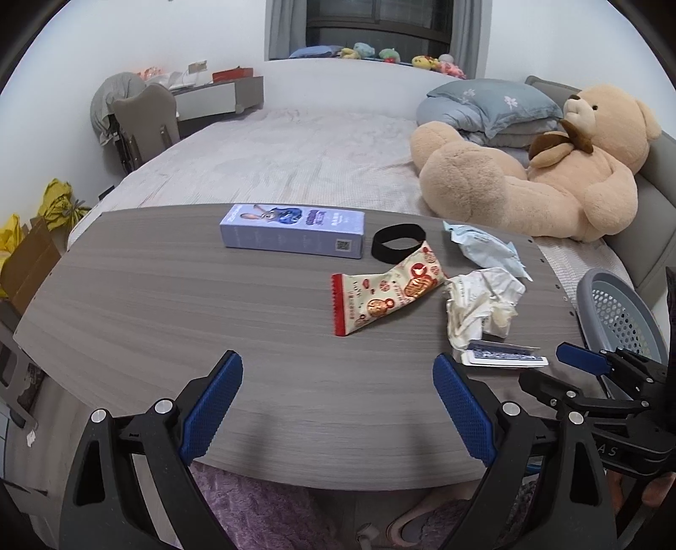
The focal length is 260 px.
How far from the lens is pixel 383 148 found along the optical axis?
866 mm

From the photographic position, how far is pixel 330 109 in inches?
57.10

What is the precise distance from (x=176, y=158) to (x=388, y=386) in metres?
1.050

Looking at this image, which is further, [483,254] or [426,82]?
[426,82]

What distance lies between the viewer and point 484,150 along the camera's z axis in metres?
0.377

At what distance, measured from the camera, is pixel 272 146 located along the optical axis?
82.1 cm

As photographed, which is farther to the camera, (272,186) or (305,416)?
(272,186)

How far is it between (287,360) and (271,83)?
1857mm

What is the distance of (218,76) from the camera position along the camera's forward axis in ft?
3.568

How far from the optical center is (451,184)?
0.401m

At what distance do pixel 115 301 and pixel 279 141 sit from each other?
874mm

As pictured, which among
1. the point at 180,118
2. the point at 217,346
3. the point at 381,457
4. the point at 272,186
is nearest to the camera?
the point at 381,457

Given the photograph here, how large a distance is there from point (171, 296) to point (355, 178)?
21.56 inches

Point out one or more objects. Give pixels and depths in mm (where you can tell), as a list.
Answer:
- box (292, 231): 248 mm
- bed (296, 161): 707 mm
- wrapper (385, 296): 204 mm
- wad (482, 305): 185 mm
- large tan teddy bear (549, 169)
- basket (613, 313)

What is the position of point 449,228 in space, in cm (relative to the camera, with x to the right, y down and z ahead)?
(13.2, -6.6, 28.4)

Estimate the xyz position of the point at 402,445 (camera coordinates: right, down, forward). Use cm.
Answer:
(4.2, 10.5, 14.2)

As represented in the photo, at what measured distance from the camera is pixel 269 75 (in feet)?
4.200

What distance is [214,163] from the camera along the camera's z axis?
70.3cm
